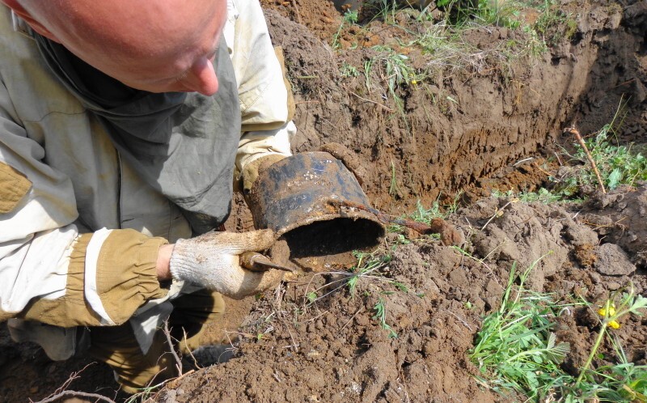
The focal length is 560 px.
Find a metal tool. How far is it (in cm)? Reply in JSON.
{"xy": [260, 262], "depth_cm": 71.4}
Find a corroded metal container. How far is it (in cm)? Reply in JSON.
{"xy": [315, 210], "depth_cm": 77.0}
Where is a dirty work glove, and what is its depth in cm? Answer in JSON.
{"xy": [223, 262], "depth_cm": 72.3}
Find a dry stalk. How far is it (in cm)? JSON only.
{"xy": [588, 154], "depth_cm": 108.5}
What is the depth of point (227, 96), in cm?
78.4
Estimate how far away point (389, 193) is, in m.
1.372
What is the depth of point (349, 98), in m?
1.275
